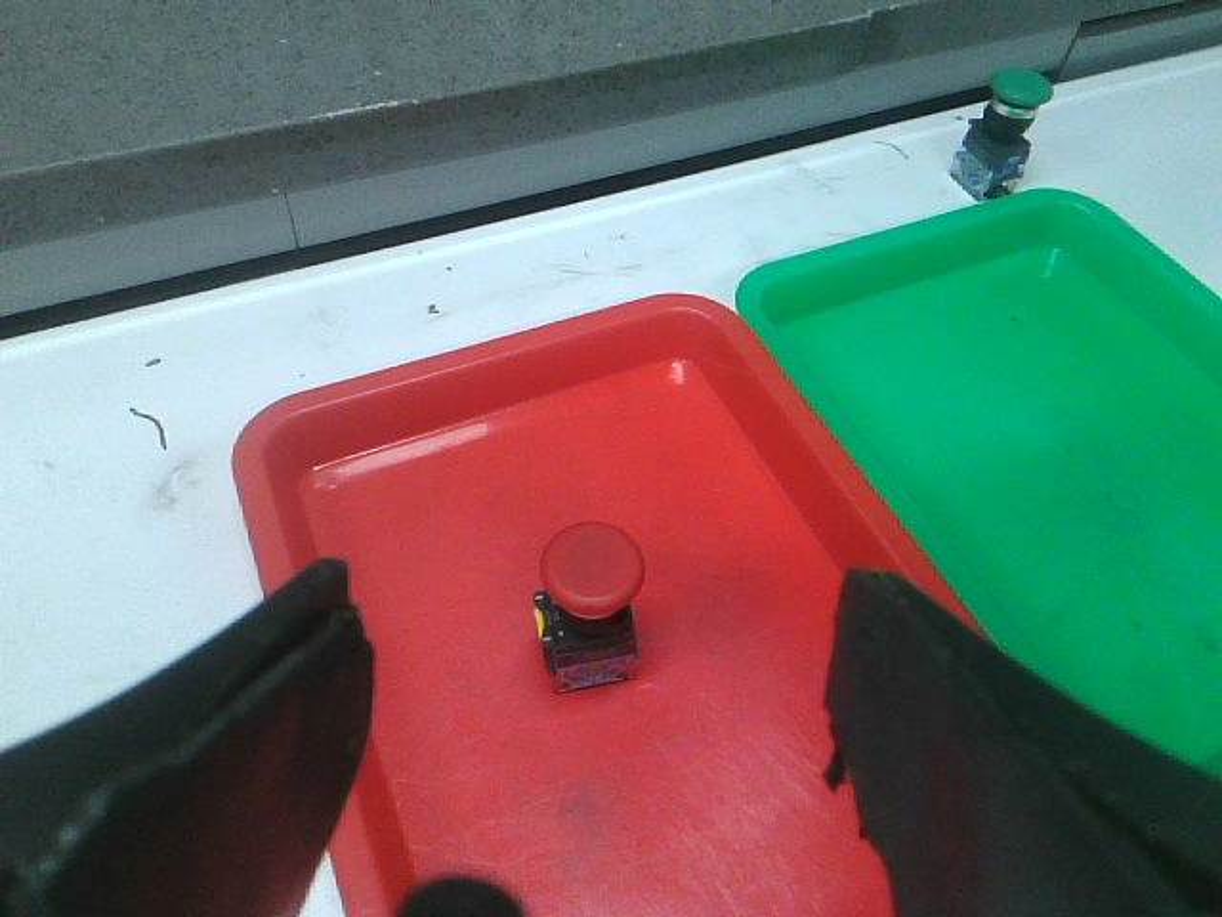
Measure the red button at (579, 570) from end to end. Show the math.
True span ≈ 3.7 cm
Edges: (541, 570), (642, 570)
Span in the image = 642 - 541 = 101 px
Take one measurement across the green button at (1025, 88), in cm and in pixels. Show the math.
True span ≈ 3.6 cm
Edges: (991, 88), (1051, 88)
Span in the image = 1051 - 991 = 60 px
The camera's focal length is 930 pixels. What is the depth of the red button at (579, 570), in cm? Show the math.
Distance = focal length · true span / span in the image = 930 · 3.7 / 101 = 34.1 cm
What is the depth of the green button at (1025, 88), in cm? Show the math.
Distance = focal length · true span / span in the image = 930 · 3.6 / 60 = 55.8 cm
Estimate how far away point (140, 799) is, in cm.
6.6
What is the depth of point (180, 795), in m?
0.070
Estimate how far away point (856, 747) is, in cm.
10.6
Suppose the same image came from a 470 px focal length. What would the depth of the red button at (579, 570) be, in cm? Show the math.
Distance = focal length · true span / span in the image = 470 · 3.7 / 101 = 17.2 cm
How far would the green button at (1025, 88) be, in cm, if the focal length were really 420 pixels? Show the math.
Distance = focal length · true span / span in the image = 420 · 3.6 / 60 = 25.2 cm
